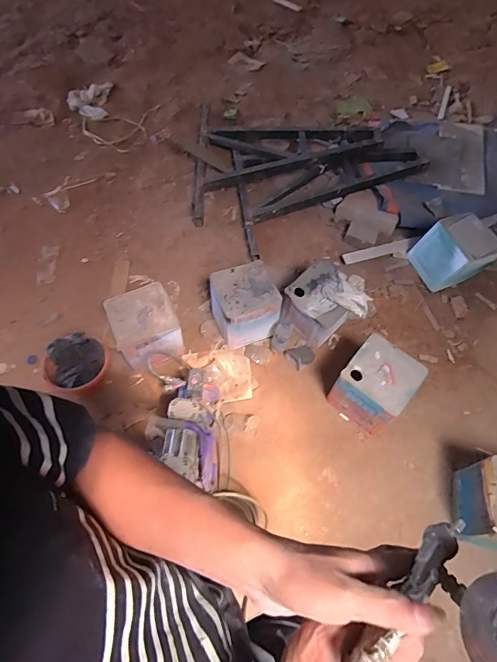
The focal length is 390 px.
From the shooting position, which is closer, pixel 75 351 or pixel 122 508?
pixel 122 508

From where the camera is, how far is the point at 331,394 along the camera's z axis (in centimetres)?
155.9

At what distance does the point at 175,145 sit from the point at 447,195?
4.913 ft

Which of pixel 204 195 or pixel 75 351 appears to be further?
pixel 204 195

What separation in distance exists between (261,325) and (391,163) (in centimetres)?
113.3

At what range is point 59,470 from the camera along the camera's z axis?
347 millimetres

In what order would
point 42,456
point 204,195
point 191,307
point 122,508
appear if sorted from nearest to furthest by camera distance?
point 42,456
point 122,508
point 191,307
point 204,195

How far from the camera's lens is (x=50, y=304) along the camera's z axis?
5.952ft

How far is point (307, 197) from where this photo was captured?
77.01 inches

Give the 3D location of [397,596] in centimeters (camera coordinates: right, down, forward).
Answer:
(10.2, 18.0, 27.9)

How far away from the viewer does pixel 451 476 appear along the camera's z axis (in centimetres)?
142.8

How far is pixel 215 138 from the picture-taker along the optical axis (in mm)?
2054

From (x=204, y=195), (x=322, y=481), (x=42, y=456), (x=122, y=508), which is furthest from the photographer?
(x=204, y=195)

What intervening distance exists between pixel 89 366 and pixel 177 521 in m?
1.267

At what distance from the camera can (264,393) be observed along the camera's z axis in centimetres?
159.0

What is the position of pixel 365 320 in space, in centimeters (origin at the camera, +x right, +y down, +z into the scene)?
(51.6, -5.5, 171.6)

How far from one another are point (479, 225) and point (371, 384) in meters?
0.883

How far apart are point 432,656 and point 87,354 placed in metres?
1.450

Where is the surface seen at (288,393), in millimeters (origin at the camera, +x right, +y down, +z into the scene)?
(161, 246, 1591)

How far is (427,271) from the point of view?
69.71 inches

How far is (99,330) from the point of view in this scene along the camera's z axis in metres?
1.679

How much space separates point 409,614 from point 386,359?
1.196m

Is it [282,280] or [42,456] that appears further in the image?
[282,280]
